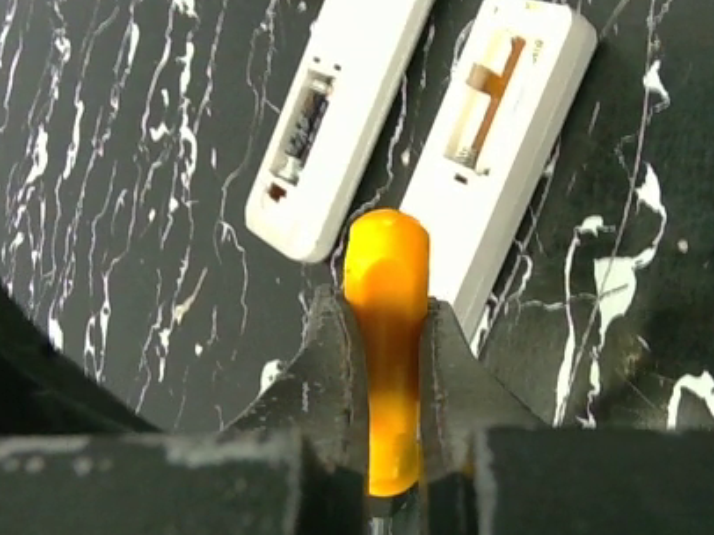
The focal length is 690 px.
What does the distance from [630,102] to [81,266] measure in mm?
349

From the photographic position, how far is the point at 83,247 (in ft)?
1.447

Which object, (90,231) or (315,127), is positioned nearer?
(315,127)

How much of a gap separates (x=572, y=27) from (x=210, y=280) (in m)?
0.212

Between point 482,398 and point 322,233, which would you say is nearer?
point 482,398

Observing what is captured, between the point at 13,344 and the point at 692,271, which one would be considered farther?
the point at 13,344

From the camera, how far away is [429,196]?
8.89 inches

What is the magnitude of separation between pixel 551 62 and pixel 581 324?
0.080 m

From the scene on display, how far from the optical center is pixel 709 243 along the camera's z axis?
0.181m

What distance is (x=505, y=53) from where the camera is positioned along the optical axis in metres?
0.212

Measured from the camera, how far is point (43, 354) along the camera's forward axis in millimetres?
233

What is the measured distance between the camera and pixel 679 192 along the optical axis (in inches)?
7.39

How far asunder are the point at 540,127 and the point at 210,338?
19.6 centimetres

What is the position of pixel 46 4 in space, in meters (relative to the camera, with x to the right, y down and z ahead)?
(-0.241, -0.205, 0.542)

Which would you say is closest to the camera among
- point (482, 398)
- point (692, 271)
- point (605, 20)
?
point (482, 398)

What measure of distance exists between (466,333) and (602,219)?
5.8 cm

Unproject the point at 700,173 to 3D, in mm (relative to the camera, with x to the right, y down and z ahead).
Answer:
(96, -26, 184)

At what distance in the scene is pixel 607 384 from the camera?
19.7 cm

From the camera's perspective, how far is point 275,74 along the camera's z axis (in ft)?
1.072

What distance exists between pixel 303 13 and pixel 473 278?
0.560ft

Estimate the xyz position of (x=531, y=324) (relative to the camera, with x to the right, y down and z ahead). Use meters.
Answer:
(0.056, 0.018, 0.216)

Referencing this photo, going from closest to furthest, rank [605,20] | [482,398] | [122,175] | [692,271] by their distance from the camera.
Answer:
[482,398], [692,271], [605,20], [122,175]

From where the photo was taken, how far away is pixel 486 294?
225 millimetres
